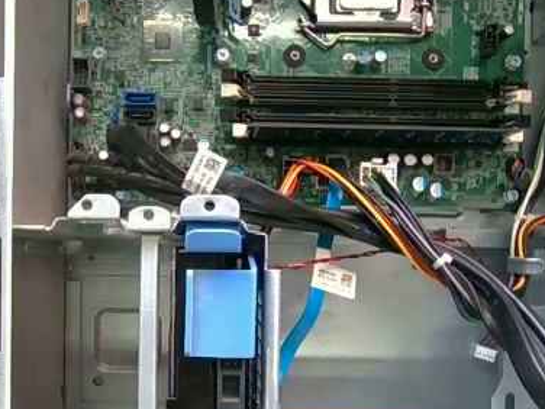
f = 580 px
**Question:** From where the camera is, is the point at (176, 399) the more distant one compared to the point at (361, 15)?
(A) Yes
(B) No
**Answer:** (B) No

**Question:** Find the distance between the point at (370, 303) and the camera.
(A) 11.6 cm
(B) 33.3 cm
(C) 19.7 cm
(D) 56.3 cm
**Answer:** (B) 33.3 cm

**Question:** Compute the norm of the vector from the point at (361, 15) to the point at (370, 303).
(A) 24.6 cm
(B) 38.5 cm
(C) 15.7 cm
(D) 10.0 cm
**Answer:** (C) 15.7 cm

**Question:** How far from the camera would you say the point at (523, 393) is?
(A) 57.5 cm
(B) 251.1 cm
(C) 27.5 cm
(D) 120.1 cm
**Answer:** (C) 27.5 cm

**Question:** How far is the point at (337, 145) from where the picture was taken?
(A) 31.5 cm
(B) 10.8 cm
(C) 53.6 cm
(D) 18.5 cm
**Answer:** (A) 31.5 cm

**Question:** Guess how far the point at (99, 403) is from the lens.
(A) 64.7 cm
(B) 30.5 cm
(C) 137.2 cm
(D) 291.1 cm
**Answer:** (B) 30.5 cm

**Question:** The point at (306, 192): more than 40 cm from the lens or not?
(A) No
(B) Yes
**Answer:** (A) No

